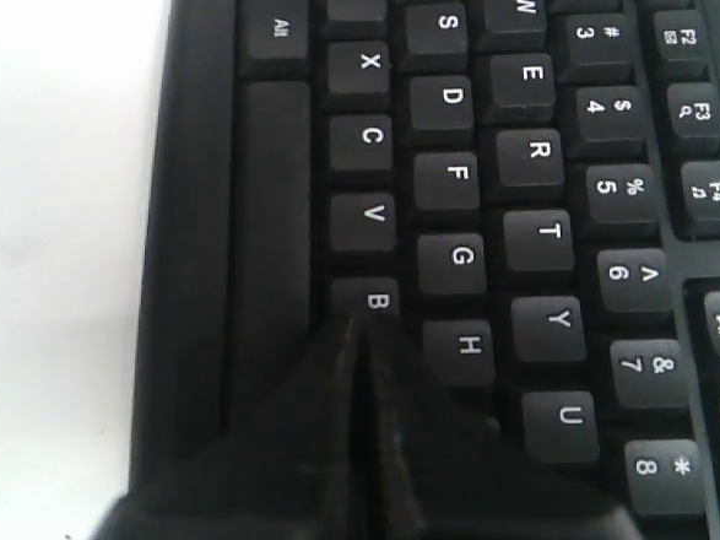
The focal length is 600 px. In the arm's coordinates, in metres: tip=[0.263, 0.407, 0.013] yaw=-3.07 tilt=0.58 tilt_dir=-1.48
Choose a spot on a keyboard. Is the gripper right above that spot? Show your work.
Keyboard: pixel (472, 146)
Where the gripper would land: (360, 389)
Error right in the picture ~ 0.026 m
Error up in the picture ~ 0.055 m
Picture right, in the arm's axes = (cos(yaw), sin(yaw)) = (cos(-3.07), sin(-3.07)) = (-0.997, -0.072)
Picture up, in the arm's axes = (-sin(yaw), cos(yaw)) = (0.072, -0.997)
Move = error right * picture right + error up * picture up = 0.026 * (-0.997, -0.072) + 0.055 * (0.072, -0.997) = (-0.022, -0.057) m
New position = tip + move = (0.263, 0.407) + (-0.022, -0.057) = (0.241, 0.350) m
Length of the move = sqrt((-0.022)**2 + (-0.057)**2) = 0.061 m
Lined up (within 0.02 m)? 0.061 >= 0.02, so no
